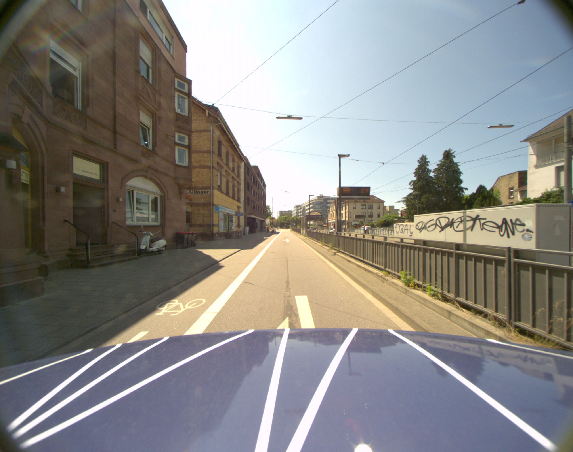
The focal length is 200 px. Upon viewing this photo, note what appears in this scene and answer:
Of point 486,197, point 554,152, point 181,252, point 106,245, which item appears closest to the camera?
point 106,245

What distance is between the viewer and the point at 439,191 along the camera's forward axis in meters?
40.3

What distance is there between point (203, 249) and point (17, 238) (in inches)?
382

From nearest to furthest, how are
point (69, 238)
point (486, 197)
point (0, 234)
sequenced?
point (0, 234) < point (69, 238) < point (486, 197)

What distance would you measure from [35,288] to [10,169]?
2343 mm

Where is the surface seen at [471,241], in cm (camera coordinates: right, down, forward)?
(250, 18, 274)

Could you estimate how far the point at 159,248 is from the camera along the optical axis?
9.90m

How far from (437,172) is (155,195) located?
163 ft

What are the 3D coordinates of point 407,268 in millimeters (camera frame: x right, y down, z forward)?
(2410, 805, 4027)

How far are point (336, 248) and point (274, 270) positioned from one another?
12.5 feet

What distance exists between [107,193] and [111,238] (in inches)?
72.1

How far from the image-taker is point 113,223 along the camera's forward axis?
8.40m

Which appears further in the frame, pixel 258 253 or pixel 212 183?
pixel 212 183

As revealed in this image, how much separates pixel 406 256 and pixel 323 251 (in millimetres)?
7445

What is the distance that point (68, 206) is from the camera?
6.62 metres

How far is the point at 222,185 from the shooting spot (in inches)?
905

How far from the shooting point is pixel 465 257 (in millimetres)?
2828

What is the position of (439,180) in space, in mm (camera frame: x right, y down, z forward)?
(30468, -9507, 40395)

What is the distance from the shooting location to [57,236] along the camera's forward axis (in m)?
6.30

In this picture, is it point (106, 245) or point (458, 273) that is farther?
point (106, 245)

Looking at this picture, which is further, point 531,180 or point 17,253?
point 531,180

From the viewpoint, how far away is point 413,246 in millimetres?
3959

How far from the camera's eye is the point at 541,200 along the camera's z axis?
19.2 metres
